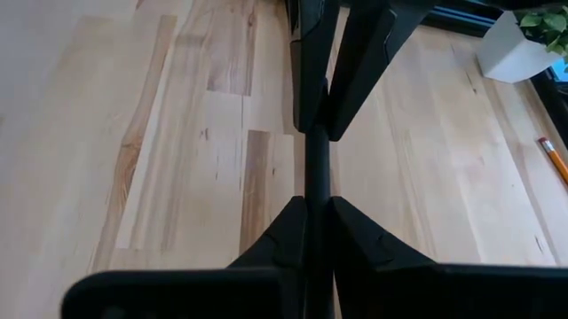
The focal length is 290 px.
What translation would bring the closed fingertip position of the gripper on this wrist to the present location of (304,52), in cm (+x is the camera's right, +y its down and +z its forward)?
(-0.5, -6.2, 0.7)

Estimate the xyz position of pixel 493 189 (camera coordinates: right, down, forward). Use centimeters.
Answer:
(21.7, 3.2, 30.7)

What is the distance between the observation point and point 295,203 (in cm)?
9.9

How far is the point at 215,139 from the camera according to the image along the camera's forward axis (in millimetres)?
258

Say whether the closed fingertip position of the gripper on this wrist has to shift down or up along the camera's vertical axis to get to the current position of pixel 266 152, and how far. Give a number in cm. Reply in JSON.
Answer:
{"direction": "up", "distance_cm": 2.5}

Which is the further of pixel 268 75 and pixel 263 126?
pixel 268 75

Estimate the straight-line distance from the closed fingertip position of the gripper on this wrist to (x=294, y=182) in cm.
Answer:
14.8

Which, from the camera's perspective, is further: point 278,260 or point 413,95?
point 413,95

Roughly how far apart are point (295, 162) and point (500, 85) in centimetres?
32.9

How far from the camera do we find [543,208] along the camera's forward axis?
310 mm

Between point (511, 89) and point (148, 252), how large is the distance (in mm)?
481

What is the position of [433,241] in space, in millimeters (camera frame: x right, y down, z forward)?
(131, 75, 262)

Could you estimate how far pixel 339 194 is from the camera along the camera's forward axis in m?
0.261

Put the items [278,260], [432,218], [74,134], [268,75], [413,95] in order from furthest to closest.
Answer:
[413,95], [268,75], [432,218], [74,134], [278,260]

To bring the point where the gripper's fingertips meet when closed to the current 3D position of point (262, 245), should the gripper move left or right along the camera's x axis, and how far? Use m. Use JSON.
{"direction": "left", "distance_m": 0.017}

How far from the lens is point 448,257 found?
0.845ft

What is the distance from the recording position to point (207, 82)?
284 millimetres

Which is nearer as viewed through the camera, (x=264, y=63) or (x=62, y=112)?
(x=62, y=112)

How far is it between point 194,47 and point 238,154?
133 millimetres

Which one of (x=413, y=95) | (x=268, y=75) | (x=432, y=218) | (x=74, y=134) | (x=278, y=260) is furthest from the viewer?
(x=413, y=95)

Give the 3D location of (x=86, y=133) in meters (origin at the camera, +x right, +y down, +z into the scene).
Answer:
(-0.166, -0.021, 0.233)

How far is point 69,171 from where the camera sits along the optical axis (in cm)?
21.7

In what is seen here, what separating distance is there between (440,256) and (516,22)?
0.991 ft

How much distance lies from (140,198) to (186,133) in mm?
67

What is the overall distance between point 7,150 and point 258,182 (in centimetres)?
19.0

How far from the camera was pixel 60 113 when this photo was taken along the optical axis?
9.28 inches

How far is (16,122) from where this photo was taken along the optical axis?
0.224 metres
